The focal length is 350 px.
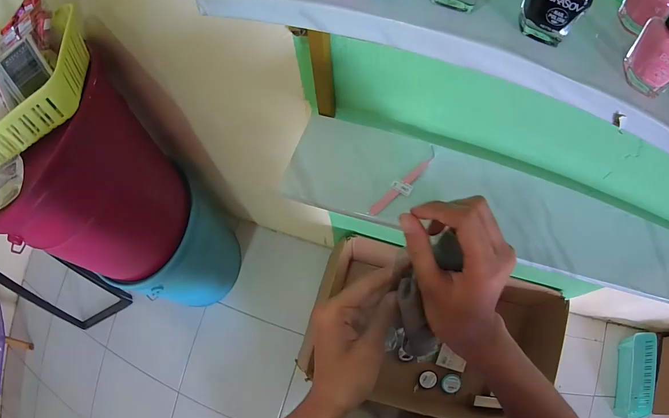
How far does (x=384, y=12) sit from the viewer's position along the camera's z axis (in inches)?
5.15

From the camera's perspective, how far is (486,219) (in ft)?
0.675

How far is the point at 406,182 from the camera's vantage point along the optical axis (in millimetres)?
345

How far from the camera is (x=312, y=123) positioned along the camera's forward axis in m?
0.388

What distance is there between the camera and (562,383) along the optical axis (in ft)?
2.597

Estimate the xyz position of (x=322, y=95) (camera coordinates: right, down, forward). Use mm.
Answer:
(-14, -118, 357)

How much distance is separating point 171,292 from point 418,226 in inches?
26.86

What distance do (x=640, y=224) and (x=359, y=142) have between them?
36.5cm

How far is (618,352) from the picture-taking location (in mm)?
788

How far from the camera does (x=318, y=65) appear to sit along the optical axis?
31.9 centimetres

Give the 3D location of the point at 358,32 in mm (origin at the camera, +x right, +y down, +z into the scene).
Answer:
(9, -75, 137)

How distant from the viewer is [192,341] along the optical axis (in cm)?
92.0

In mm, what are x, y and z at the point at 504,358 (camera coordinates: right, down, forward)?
(134, 122, 243)

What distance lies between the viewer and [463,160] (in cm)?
35.2
